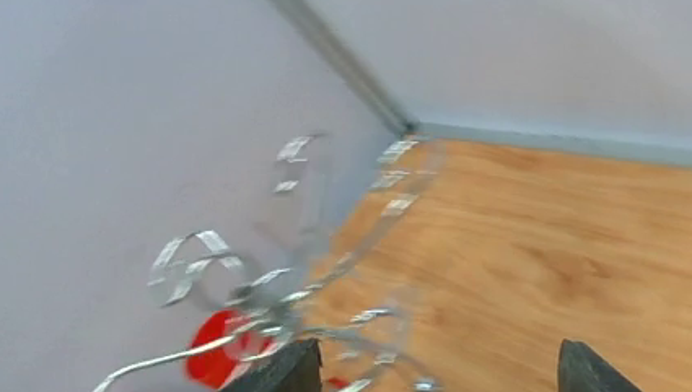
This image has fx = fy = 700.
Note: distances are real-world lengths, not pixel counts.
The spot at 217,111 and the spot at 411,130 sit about 12 in from each other.
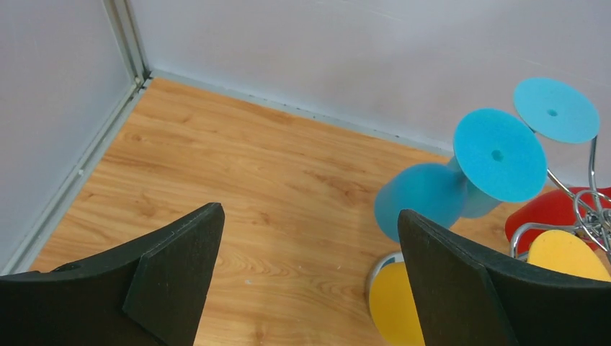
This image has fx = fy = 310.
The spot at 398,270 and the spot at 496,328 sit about 9 in from each other.
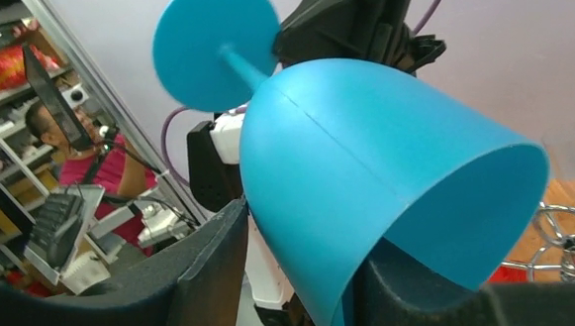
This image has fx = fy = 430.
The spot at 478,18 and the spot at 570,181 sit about 13 in from each other.
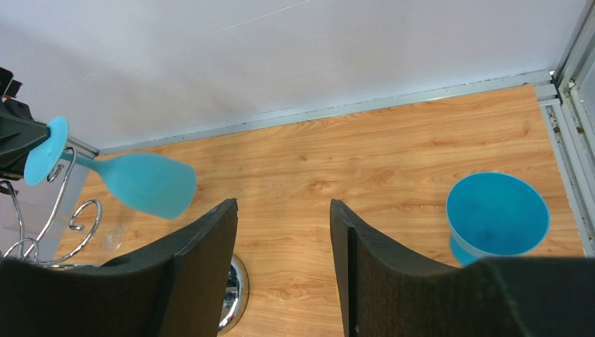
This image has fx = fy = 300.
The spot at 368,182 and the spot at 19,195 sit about 35 in from each other.
